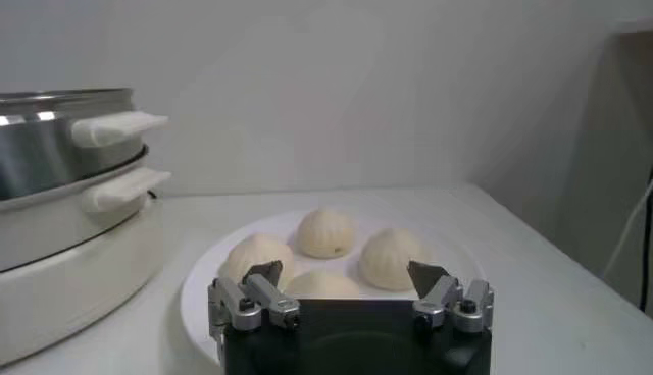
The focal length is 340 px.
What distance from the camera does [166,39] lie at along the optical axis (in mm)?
566

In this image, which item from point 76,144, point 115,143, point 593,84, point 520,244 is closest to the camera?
point 76,144

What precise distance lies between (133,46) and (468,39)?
57.2 cm

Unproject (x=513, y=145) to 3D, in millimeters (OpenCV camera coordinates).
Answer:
(343, -82, 621)

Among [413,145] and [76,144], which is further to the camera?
[413,145]

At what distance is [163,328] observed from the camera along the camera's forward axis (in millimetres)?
334

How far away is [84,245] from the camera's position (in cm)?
30.6

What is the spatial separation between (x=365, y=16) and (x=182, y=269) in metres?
0.476

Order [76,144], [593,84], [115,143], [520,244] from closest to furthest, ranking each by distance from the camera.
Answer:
[76,144] → [115,143] → [520,244] → [593,84]

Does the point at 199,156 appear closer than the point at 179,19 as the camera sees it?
No

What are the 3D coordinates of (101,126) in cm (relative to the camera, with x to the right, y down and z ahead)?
(-19.5, -5.3, 28.2)

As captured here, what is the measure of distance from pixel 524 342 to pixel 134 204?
42.8cm

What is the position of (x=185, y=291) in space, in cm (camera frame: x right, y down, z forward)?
(-15.1, 10.7, 34.6)

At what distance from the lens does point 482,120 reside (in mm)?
606

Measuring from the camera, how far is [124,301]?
369mm

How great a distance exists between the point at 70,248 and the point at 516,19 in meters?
0.680

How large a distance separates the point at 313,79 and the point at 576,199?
566 mm

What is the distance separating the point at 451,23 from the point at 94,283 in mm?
607

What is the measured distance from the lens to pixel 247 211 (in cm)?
60.3

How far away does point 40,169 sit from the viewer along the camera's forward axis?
0.261 m

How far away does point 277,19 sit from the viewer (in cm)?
55.2

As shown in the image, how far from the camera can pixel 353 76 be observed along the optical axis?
0.582m

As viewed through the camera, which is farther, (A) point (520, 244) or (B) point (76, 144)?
(A) point (520, 244)
